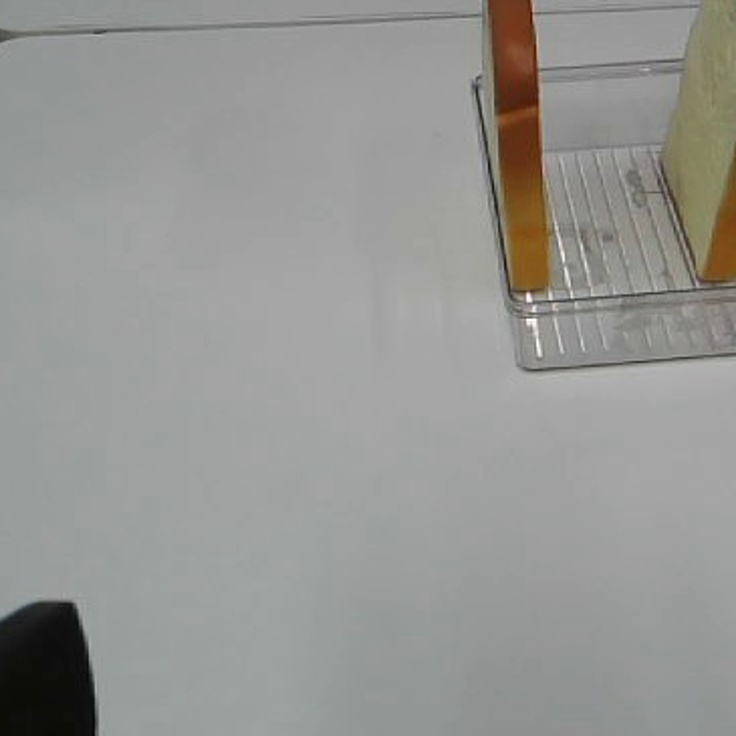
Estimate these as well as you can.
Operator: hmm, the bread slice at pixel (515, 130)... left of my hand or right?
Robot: right
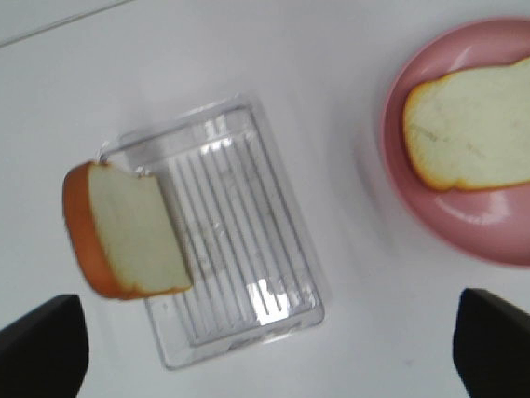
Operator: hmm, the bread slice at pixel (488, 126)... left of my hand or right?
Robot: right
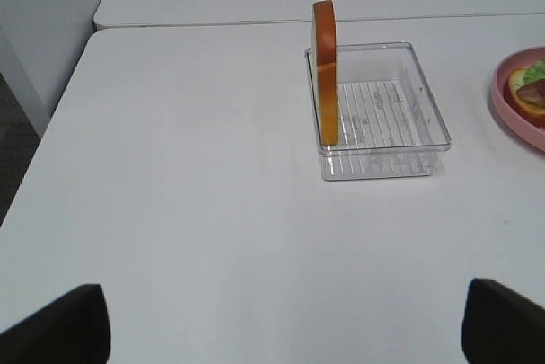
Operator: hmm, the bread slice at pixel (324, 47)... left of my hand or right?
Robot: right
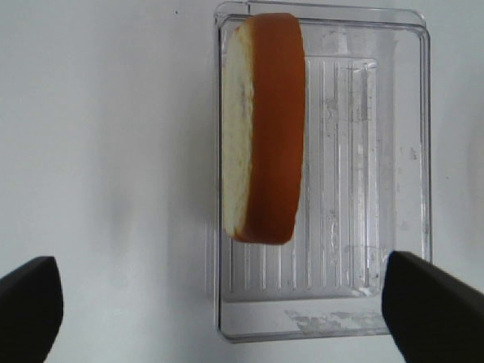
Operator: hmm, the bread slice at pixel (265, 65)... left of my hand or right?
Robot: right
